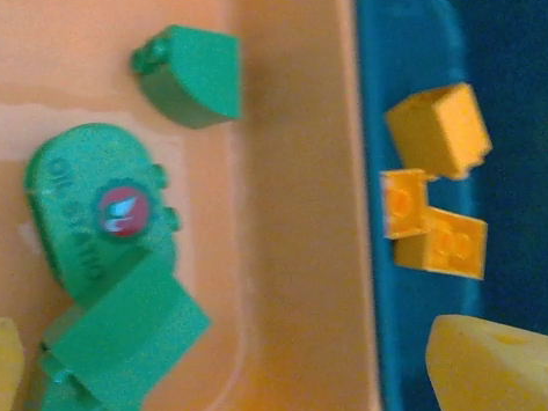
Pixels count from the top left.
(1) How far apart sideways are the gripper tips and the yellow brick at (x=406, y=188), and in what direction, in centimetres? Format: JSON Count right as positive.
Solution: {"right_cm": 9.1}
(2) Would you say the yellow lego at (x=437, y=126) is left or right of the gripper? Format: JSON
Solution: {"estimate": "right"}
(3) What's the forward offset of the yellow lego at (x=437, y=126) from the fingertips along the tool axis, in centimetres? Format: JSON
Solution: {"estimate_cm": 14.5}
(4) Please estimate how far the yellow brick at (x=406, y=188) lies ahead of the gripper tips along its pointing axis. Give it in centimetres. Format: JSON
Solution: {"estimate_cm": 12.8}
